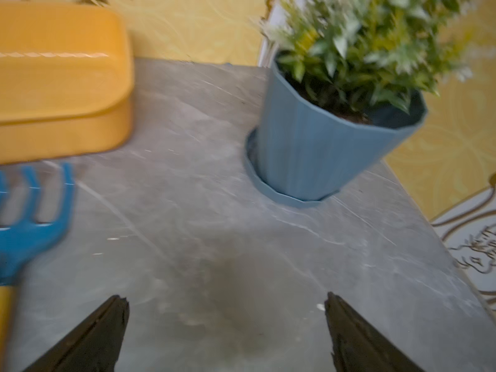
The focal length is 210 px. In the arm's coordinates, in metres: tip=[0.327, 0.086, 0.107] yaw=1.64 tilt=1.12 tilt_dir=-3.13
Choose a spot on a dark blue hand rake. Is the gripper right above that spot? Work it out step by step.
Dark blue hand rake: at (13, 235)
Where the gripper would land: (205, 329)
Offset right in the image ≈ -0.178 m
Offset up in the image ≈ 0.063 m
Image right, in the arm's axes = (cos(yaw), sin(yaw)) = (cos(1.64), sin(1.64)) = (-0.069, 0.998)
Image up, in the arm's axes = (-sin(yaw), cos(yaw)) = (-0.998, -0.069)
Move = offset right × image right + offset up × image up = -0.178 × (-0.069, 0.998) + 0.063 × (-0.998, -0.069) = (-0.051, -0.182) m
Goal = tip + move = (0.327, 0.086) + (-0.051, -0.182) = (0.276, -0.096) m
Length of the move = √((-0.051)² + (-0.182)²) = 0.189 m
Lined up (within 0.02 m)? 0.189 ≥ 0.02, so no
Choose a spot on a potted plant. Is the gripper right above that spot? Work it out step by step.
Potted plant: at (319, 128)
Where the gripper would land: (205, 329)
Offset right in the image ≈ 0.074 m
Offset up in the image ≈ 0.113 m
Image right, in the arm's axes = (cos(yaw), sin(yaw)) = (cos(1.64), sin(1.64)) = (-0.069, 0.998)
Image up, in the arm's axes = (-sin(yaw), cos(yaw)) = (-0.998, -0.069)
Move = offset right × image right + offset up × image up = 0.074 × (-0.069, 0.998) + 0.113 × (-0.998, -0.069) = (-0.118, 0.066) m
Goal = tip + move = (0.327, 0.086) + (-0.118, 0.066) = (0.209, 0.152) m
Length of the move = √((-0.118)² + 0.066²) = 0.135 m
Lined up (within 0.02 m)? 0.135 ≥ 0.02, so no
